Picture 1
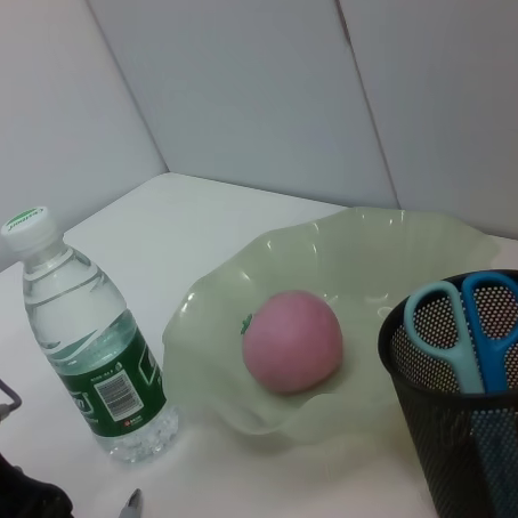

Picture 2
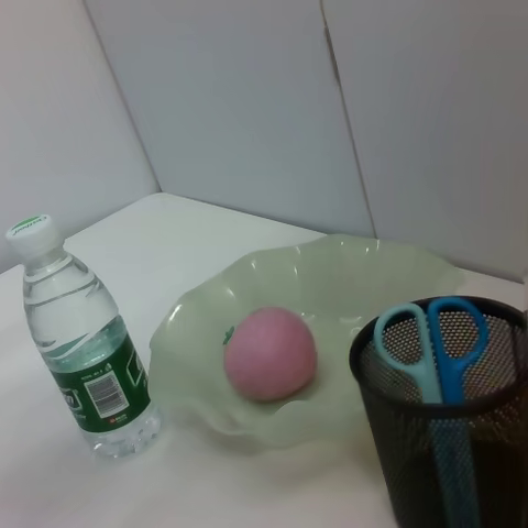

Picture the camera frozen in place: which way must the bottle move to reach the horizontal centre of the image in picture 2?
right
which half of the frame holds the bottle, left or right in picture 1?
left
